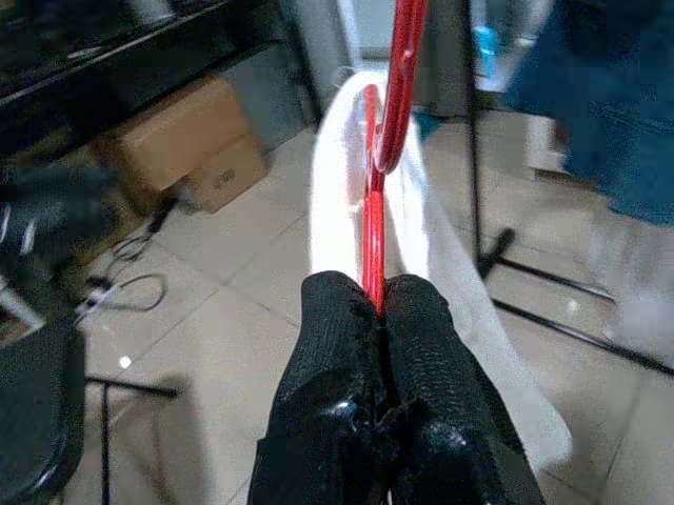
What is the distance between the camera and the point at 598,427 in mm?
804

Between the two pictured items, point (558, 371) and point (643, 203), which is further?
point (558, 371)

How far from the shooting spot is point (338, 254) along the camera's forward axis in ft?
0.374

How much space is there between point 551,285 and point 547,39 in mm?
578

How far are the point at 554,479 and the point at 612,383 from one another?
234 mm

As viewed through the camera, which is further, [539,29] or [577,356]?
[577,356]

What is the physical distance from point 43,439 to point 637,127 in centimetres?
96.6

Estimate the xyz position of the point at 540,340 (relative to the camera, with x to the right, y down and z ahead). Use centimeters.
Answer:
(45.1, 20.8, 94.1)

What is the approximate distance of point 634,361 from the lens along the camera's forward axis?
865 millimetres

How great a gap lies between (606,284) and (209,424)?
968 mm

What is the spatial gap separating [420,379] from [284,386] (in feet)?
0.070

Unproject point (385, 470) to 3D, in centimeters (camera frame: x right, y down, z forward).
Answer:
(0.7, 3.3, 6.2)

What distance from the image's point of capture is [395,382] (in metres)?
0.065

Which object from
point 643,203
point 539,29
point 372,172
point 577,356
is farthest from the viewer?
point 577,356

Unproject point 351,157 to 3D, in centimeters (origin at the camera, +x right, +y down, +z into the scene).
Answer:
(0.4, -2.8, 13.4)

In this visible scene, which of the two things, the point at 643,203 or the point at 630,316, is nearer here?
the point at 643,203

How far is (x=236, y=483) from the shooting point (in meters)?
0.868

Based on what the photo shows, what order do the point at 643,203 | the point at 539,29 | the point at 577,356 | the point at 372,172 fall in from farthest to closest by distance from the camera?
the point at 577,356 > the point at 539,29 > the point at 643,203 > the point at 372,172

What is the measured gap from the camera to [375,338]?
7.4cm

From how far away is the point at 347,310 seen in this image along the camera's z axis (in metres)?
0.078

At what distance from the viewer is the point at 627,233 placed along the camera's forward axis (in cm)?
83.8

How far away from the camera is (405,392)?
6.2cm

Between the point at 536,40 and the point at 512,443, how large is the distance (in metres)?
0.856
